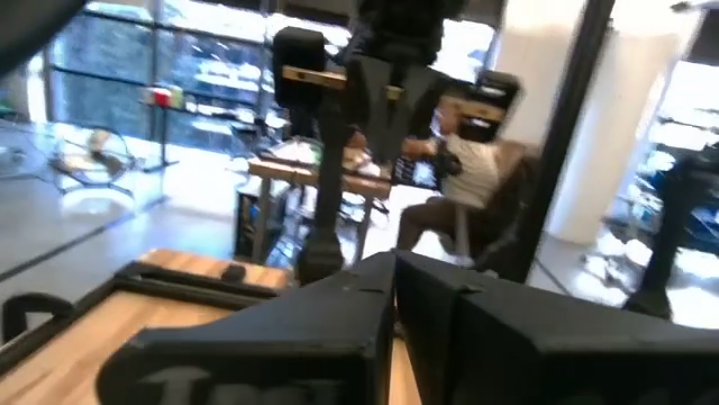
In this image, which is closer: point (584,369) or point (538,275)?
Answer: Point (584,369)
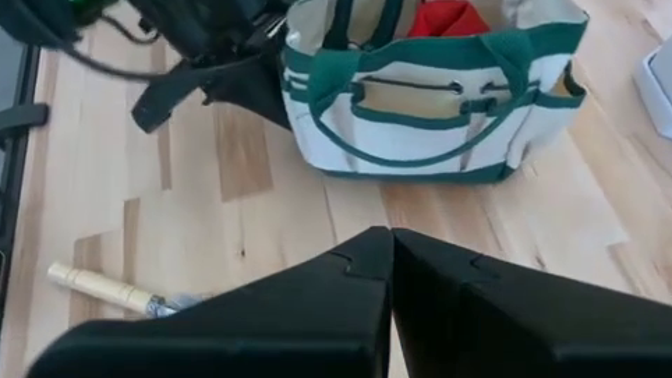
In this image, which is closer: point (82,283) or point (430,282)?
Answer: Point (430,282)
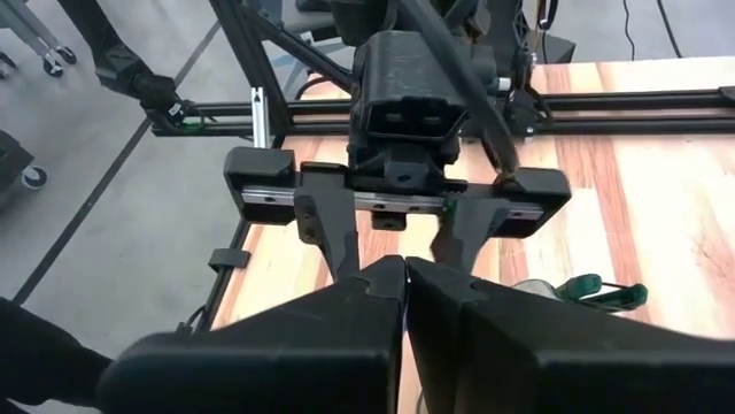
In this image, which is closer: point (284,185) or point (291,245)?
Answer: Point (284,185)
